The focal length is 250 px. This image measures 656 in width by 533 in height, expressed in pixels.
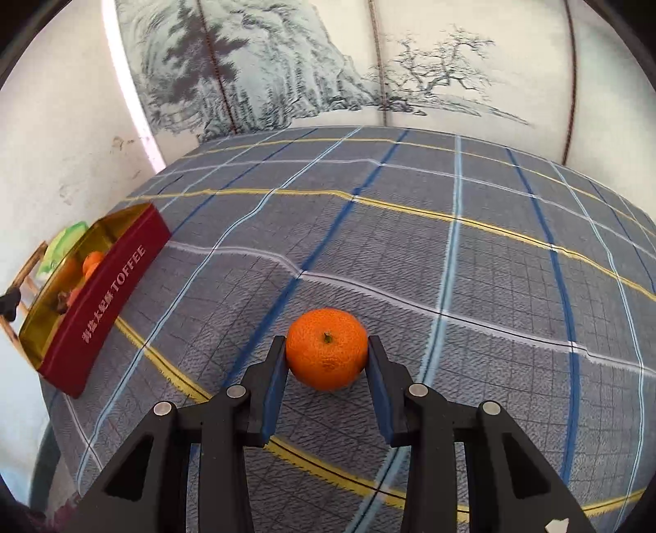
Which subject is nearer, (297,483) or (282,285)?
(297,483)

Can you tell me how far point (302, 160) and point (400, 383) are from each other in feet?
1.164

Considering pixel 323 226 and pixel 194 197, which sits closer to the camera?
pixel 323 226

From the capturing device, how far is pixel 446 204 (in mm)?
228

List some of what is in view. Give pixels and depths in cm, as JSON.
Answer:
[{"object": "mandarin", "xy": [327, 349], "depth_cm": 10.1}, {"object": "plaid tablecloth", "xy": [451, 267], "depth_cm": 17.1}]

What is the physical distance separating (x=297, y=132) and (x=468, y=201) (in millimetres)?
431

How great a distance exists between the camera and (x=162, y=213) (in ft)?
1.079

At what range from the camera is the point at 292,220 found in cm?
24.0

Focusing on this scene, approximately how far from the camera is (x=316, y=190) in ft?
0.910

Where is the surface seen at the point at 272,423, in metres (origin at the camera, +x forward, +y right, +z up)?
(0.074, -0.018, -0.049)

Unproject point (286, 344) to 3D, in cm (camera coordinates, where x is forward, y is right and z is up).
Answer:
(11.1, -1.8, -3.0)

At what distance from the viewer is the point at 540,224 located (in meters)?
0.189

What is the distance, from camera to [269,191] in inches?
11.65

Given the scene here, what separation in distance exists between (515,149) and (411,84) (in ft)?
0.957

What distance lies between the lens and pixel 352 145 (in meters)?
0.382

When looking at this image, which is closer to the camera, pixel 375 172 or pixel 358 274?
pixel 358 274

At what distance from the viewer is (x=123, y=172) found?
794mm

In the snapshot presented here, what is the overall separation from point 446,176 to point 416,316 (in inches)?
8.52
